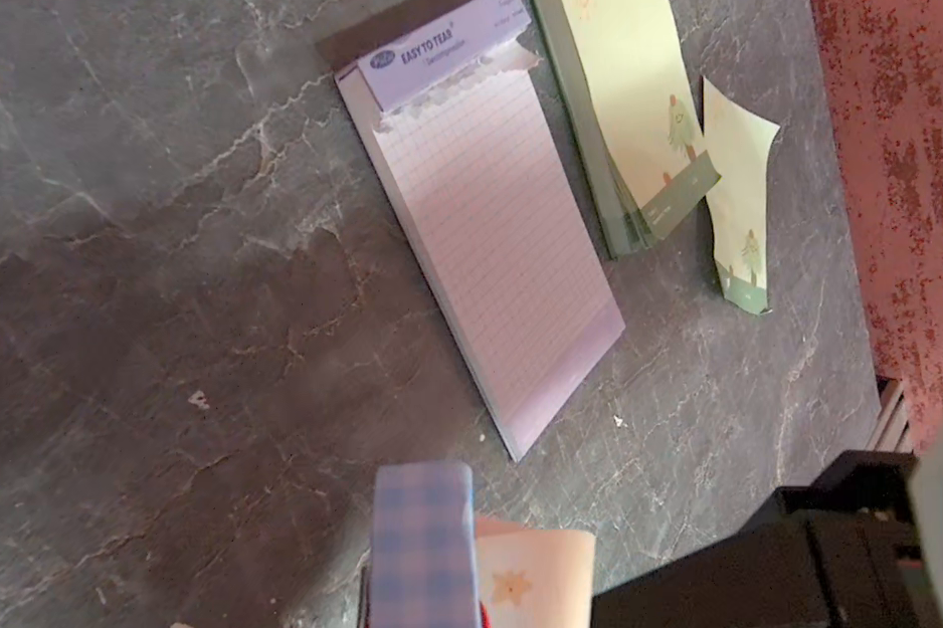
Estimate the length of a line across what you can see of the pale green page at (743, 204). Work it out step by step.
Real span: about 11.8 cm
Opposite edges: (741, 108), (746, 309)
Apparent span = sqrt((746 - 741)^2 + (309 - 108)^2) = 201 px
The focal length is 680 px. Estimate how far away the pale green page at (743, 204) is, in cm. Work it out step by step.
Depth = focal length * real span / apparent span = 680 * 11.8 / 201 = 39.9 cm
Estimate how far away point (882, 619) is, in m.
0.122
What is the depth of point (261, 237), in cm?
19.9
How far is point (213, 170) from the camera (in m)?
0.191
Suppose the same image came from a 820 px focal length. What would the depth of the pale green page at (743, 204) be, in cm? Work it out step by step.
Depth = focal length * real span / apparent span = 820 * 11.8 / 201 = 48.1 cm
